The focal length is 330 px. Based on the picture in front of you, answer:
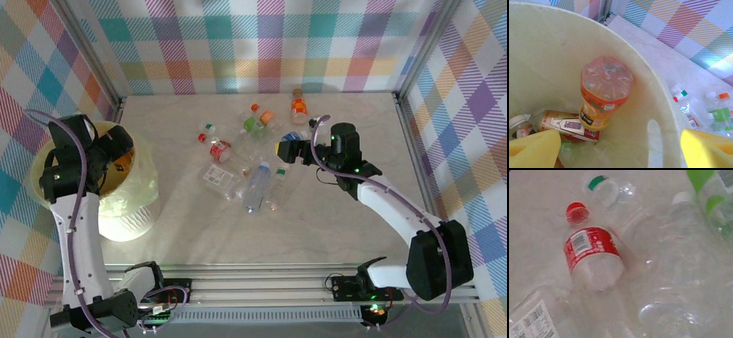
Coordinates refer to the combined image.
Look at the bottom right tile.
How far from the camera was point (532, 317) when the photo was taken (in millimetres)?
369

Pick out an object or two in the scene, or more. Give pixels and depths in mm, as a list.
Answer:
- red label (593, 254): 363 mm
- green-labelled bottle (730, 186): 314 mm

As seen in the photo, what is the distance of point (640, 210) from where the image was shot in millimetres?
362

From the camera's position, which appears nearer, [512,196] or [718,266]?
[718,266]

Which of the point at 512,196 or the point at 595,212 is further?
the point at 512,196

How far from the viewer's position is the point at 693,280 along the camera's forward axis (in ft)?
1.144

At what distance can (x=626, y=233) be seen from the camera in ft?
1.192

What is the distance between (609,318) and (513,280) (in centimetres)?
21.3

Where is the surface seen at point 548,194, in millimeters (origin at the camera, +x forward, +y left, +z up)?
(592, 132, 107)

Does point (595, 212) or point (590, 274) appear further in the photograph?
point (595, 212)

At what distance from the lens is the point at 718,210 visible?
0.313 metres

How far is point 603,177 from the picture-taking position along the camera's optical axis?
1.479ft

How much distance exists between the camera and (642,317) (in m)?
0.354

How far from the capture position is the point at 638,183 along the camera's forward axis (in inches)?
18.71

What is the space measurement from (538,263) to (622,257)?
0.167m

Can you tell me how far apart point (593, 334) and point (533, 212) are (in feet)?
0.981

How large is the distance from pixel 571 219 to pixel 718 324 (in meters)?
0.235

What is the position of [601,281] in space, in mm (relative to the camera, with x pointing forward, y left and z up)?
(383, 23, -32)
